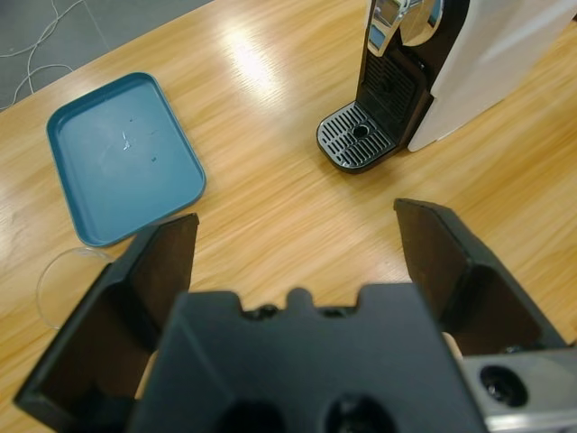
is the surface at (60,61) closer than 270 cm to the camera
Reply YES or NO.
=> YES
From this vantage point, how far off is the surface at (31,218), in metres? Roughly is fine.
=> 0.34
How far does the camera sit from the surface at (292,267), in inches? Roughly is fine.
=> 12
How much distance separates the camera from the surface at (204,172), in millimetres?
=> 349
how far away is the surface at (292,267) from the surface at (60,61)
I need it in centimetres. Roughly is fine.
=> 202
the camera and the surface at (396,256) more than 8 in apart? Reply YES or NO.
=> YES
